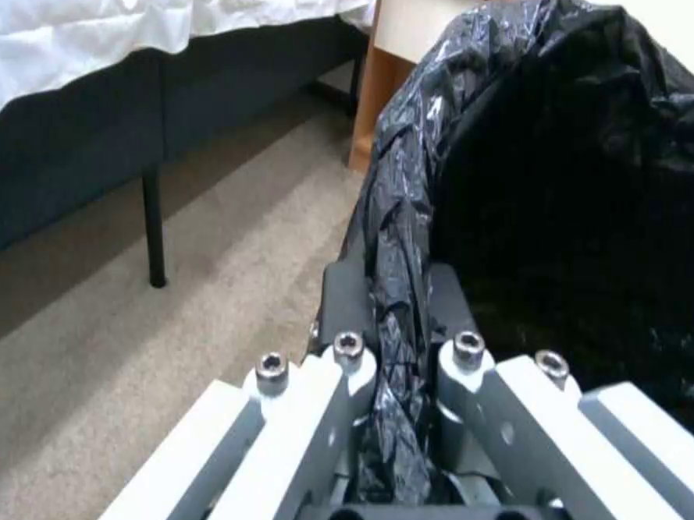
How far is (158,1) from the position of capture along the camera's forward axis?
1.279 ft

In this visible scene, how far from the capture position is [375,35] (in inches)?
38.34

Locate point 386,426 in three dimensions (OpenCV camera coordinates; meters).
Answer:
(0.009, 0.029, 0.089)

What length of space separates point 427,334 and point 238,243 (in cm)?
74.1

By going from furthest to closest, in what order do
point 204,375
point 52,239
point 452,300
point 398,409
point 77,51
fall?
1. point 52,239
2. point 204,375
3. point 77,51
4. point 452,300
5. point 398,409

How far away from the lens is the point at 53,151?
39.0 centimetres

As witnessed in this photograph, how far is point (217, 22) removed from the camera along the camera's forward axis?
0.500m

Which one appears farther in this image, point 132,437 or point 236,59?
point 236,59

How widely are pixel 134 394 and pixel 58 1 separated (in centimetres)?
38.2

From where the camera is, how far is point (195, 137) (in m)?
0.612

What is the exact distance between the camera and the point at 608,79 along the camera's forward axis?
152 millimetres

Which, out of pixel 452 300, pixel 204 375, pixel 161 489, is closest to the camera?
pixel 161 489

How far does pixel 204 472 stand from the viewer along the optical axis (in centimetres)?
7.0

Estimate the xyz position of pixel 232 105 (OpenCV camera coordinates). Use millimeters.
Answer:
(-205, -208, 676)

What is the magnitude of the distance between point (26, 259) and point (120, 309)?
188mm

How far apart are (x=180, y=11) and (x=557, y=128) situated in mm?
410

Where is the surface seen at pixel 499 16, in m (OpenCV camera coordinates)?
(0.053, -0.063, 0.129)

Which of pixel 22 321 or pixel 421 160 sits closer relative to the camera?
pixel 421 160

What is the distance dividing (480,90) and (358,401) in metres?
0.086

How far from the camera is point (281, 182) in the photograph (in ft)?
3.277

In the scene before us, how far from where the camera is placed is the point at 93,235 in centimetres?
70.8

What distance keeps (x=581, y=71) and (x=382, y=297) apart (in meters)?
0.116

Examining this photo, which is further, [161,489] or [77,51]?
[77,51]
